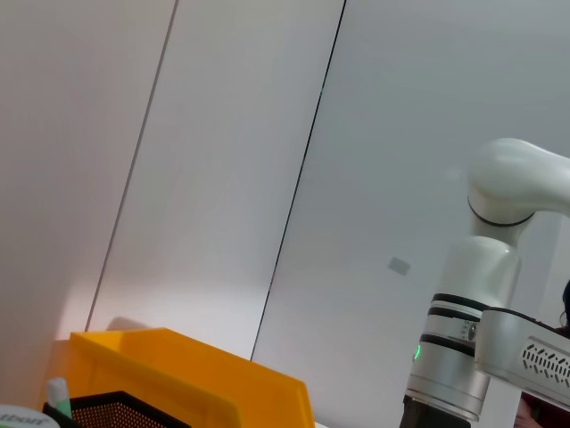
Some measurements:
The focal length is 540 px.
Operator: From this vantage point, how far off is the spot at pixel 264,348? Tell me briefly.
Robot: Close to 0.894 meters.
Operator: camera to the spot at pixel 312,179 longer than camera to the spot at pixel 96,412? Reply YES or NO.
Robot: YES
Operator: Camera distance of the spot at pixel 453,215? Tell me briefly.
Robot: About 0.822 meters.
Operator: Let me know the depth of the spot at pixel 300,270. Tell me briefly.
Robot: It's roughly 0.894 meters from the lens.
